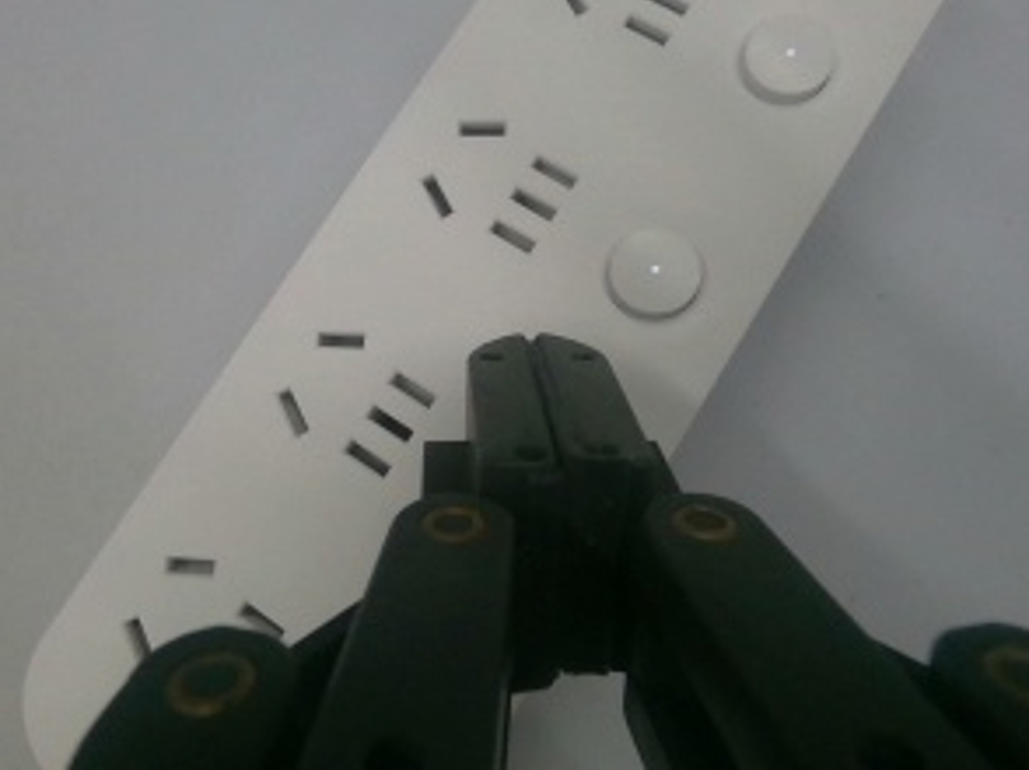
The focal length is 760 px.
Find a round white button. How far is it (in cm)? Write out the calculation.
Location: (656, 271)
Endpoints: (607, 273), (701, 273)
Size in the image = 701 - 607 = 94 px
Actual size ~ 1.4 cm
Depth = focal length * actual size / size in the image = 760 * 1.4 / 94 = 11.3 cm
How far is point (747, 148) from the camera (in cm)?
12.1
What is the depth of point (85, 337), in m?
0.159
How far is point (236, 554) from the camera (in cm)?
11.7
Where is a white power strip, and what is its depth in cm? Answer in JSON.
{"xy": [586, 197], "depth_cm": 12.2}
